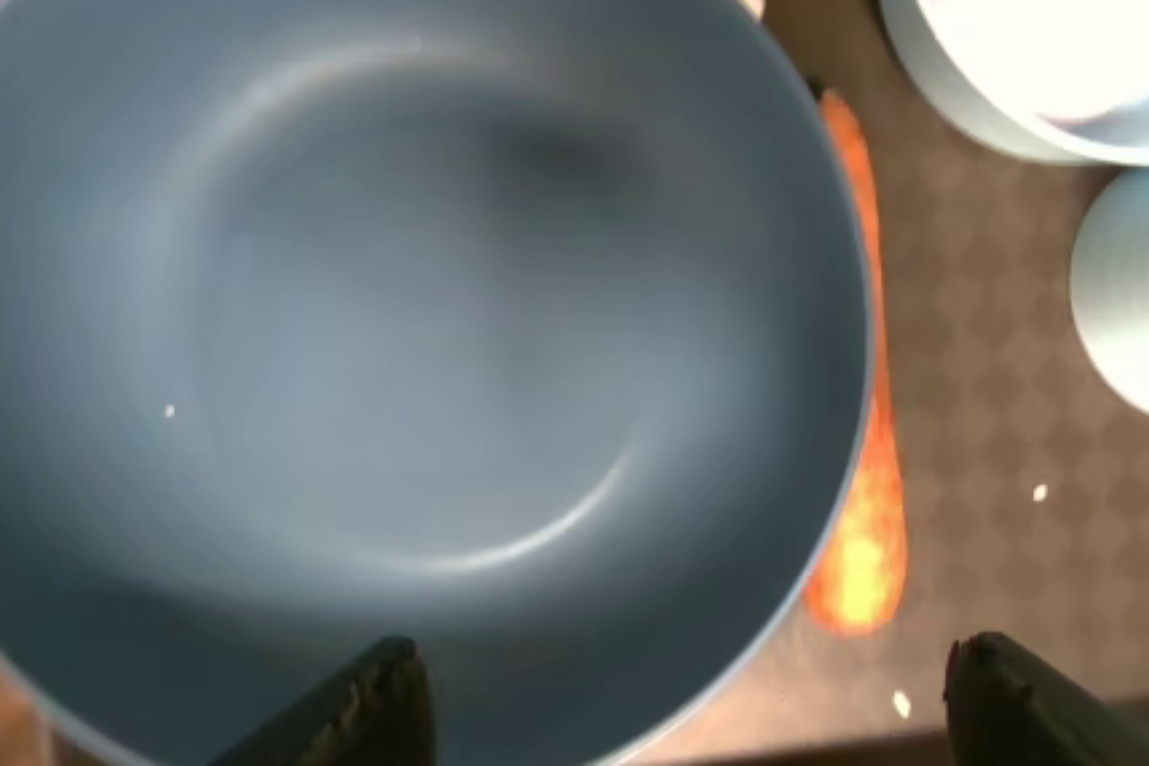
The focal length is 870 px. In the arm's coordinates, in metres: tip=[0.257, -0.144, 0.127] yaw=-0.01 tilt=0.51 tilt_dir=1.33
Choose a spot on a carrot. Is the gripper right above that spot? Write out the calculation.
Carrot: at (853, 590)
Going straight down, the gripper lands at: (618, 524)
Gap right in the picture ≈ 0.054 m
Gap up in the picture ≈ -0.012 m
Picture right, in the arm's axes = (cos(yaw), sin(yaw)) = (cos(-0.01), sin(-0.01)) = (1.000, -0.010)
Picture up, in the arm's axes = (-sin(yaw), cos(yaw)) = (0.010, 1.000)
Move = gap right × picture right + gap up × picture up = 0.054 × (1.000, -0.010) + (-0.012) × (0.010, 1.000) = (0.054, -0.013) m
Goal = tip + move = (0.257, -0.144) + (0.054, -0.013) = (0.311, -0.157) m
Length of the move = √(0.054² + (-0.013)²) = 0.056 m
Lined up (within 0.02 m)? 0.056 ≥ 0.02, so no
